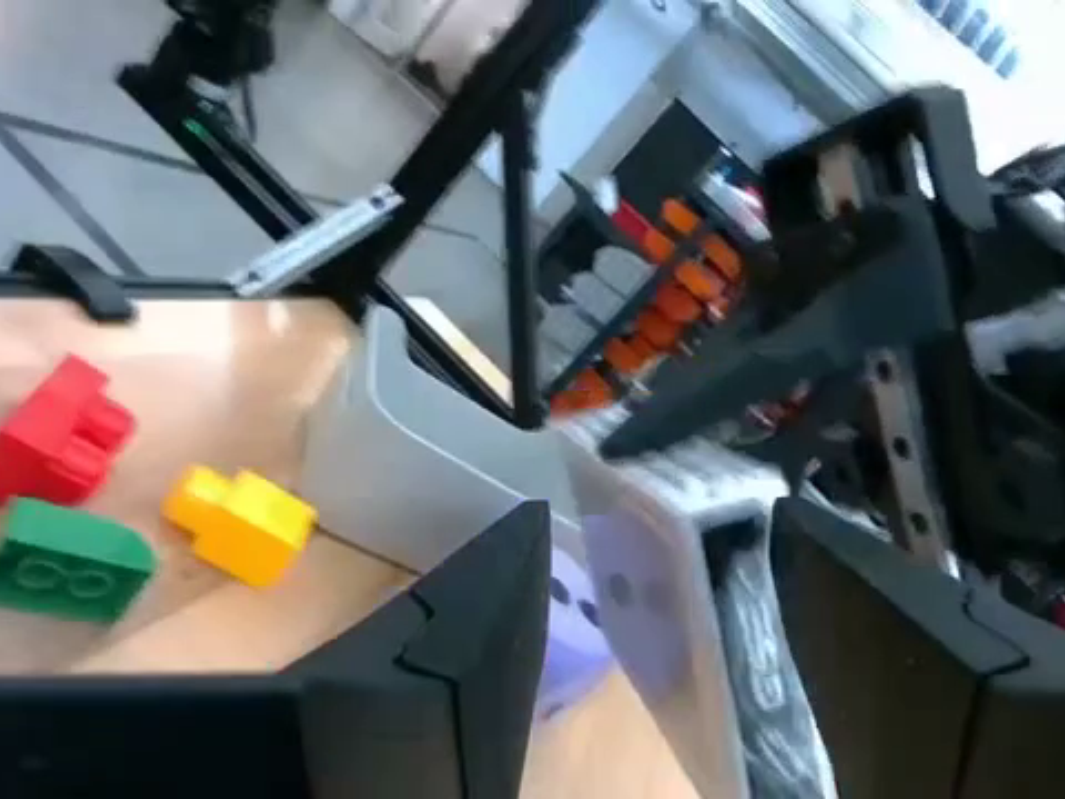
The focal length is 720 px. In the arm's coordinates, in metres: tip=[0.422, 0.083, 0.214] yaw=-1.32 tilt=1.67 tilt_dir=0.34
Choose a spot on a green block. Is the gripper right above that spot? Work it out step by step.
Green block: pixel (69, 564)
Spot straight below the gripper: below the image
Error right in the image ~ -0.096 m
Error up in the image ~ 0.124 m
Image right, in the arm's axes = (cos(yaw), sin(yaw)) = (cos(-1.32), sin(-1.32)) = (0.248, -0.969)
Image up, in the arm's axes = (-sin(yaw), cos(yaw)) = (0.969, 0.248)
Move = error right * image right + error up * image up = -0.096 * (0.248, -0.969) + 0.124 * (0.969, 0.248) = (0.096, 0.124) m
Goal = tip + move = (0.422, 0.083) + (0.096, 0.124) = (0.518, 0.207) m
Distance to move = sqrt(0.096**2 + 0.124**2) = 0.157 m
Lined up (within 0.02 m)? 0.157 >= 0.02, so no
